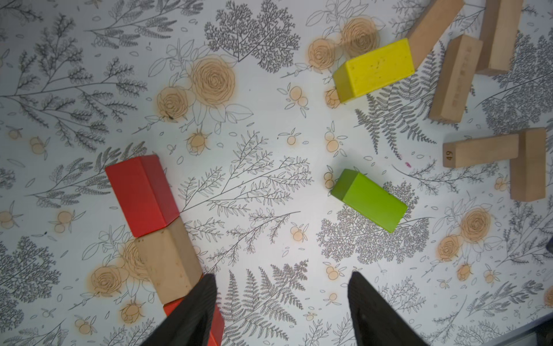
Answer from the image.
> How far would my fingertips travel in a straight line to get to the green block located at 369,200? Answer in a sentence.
That's about 12.0 centimetres.
